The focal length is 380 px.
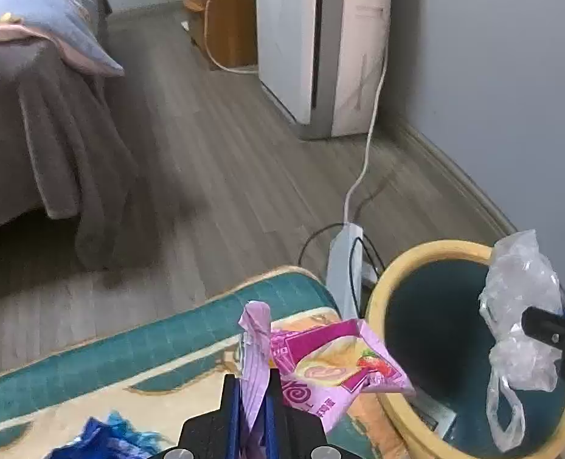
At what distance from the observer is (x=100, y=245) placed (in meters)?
0.684

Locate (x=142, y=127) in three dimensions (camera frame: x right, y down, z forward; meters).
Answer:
(-0.425, -0.330, 1.086)

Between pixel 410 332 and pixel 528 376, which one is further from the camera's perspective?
pixel 410 332

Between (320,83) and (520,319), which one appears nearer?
(520,319)

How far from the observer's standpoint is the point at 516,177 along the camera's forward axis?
68.4 centimetres

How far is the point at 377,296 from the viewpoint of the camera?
1.096 ft

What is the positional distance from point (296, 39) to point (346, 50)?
126 millimetres

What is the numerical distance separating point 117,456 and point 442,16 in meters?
0.990

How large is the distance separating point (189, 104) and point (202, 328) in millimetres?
1044

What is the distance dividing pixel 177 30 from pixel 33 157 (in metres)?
1.857

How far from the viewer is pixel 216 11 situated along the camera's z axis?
1261 millimetres

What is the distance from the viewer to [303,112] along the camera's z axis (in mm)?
985

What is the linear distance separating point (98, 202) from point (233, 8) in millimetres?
1035

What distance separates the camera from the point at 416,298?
410 mm

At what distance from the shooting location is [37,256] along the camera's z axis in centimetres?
70.4

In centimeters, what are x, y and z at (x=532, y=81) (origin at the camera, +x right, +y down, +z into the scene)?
(48.3, -31.0, 56.9)

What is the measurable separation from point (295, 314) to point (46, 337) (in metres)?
0.507

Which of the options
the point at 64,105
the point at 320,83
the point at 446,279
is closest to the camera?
the point at 446,279

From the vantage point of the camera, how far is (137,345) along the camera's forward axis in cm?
31.5

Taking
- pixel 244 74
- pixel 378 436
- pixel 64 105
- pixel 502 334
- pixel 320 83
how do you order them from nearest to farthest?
1. pixel 502 334
2. pixel 378 436
3. pixel 64 105
4. pixel 320 83
5. pixel 244 74

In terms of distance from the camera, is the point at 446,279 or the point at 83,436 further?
the point at 446,279

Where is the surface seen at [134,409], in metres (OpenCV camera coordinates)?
(-0.128, 0.153, 0.278)

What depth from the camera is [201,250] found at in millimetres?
730
